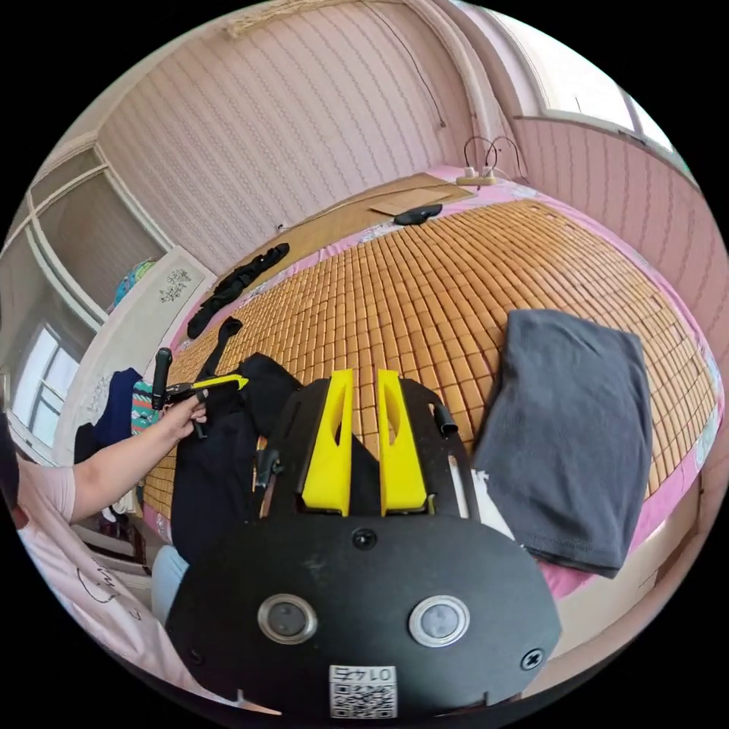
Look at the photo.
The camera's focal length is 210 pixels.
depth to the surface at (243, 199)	1.065 m.
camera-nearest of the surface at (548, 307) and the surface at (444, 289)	The surface at (548, 307).
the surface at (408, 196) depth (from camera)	0.741 m.
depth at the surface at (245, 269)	0.915 m.
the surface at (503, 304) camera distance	0.287 m.
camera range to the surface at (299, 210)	1.206 m.
